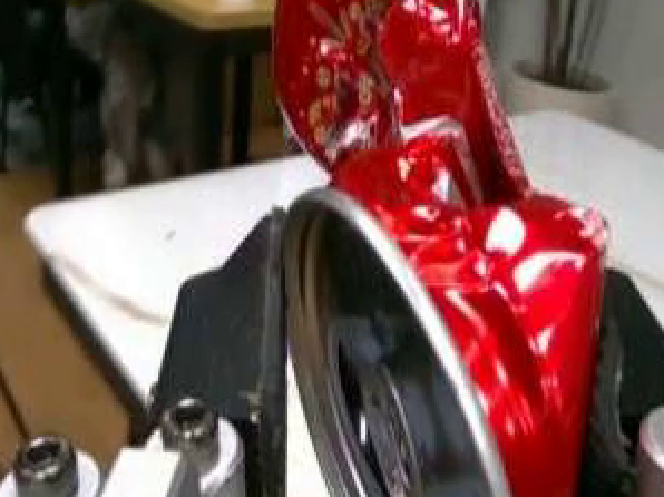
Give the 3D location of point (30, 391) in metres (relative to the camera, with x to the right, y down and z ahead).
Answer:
(-0.756, 0.268, 1.779)

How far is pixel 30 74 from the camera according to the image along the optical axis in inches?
90.92

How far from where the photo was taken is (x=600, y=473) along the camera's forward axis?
9.4 cm

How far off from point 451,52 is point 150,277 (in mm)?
469

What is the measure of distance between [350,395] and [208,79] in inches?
59.88

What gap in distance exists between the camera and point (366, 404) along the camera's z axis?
0.119m

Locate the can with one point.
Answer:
[424,290]

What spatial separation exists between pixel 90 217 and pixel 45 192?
2.200 metres

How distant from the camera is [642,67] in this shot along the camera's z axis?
265.7 centimetres

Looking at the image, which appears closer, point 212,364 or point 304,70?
point 212,364

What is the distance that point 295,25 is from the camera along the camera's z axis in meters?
0.134

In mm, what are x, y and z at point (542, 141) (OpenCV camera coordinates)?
(275, -105, 957)

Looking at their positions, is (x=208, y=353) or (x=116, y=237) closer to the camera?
(x=208, y=353)

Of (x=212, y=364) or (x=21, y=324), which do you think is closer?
(x=212, y=364)

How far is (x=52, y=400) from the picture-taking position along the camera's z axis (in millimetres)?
1769

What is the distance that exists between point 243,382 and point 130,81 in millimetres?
2338

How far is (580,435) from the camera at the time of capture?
97mm

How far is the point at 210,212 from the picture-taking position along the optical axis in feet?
2.201
